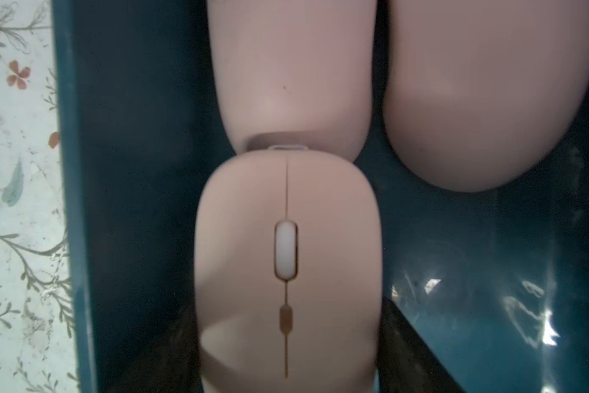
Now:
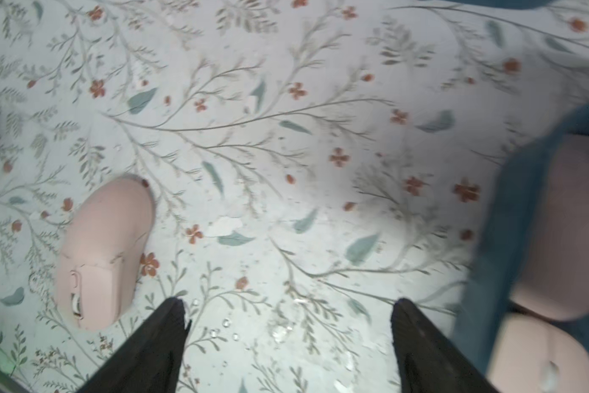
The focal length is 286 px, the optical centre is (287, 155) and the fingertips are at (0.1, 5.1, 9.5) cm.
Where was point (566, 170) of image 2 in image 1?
out of view
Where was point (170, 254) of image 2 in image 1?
out of view
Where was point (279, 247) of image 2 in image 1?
out of view
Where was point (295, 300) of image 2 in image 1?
[41, 292]
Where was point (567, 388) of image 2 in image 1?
[320, 248]
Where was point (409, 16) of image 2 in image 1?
out of view
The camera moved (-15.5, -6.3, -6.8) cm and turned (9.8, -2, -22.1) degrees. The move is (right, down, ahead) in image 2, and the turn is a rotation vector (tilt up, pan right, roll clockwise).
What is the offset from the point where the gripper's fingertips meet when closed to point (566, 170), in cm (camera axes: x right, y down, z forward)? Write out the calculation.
Same point in image 1: out of view, so can't triangulate
Depth ≈ 16.9 cm
Right of the camera = (x − centre x) × depth ÷ focal length = (566 − 287) × 16.9 ÷ 286 = 16.5 cm
Down from the camera = (y − centre y) × depth ÷ focal length = (170 − 155) × 16.9 ÷ 286 = 0.9 cm
From the fingertips = (right, down, depth) − fingertips = (16.5, 0.9, 16.9) − (0.1, 5.1, 9.5) = (16.4, -4.2, 7.4) cm
Between the fingers? no
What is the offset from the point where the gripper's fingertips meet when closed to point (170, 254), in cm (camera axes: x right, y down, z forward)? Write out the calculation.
Same point in image 1: out of view, so can't triangulate
Depth ≈ 24.0 cm
Right of the camera ≈ -9.9 cm
Down from the camera ≈ 7.7 cm
From the fingertips = (right, down, depth) − fingertips = (-9.9, 7.7, 24.0) − (0.1, 5.1, 9.5) = (-10.0, 2.6, 14.5) cm
Between the fingers? no
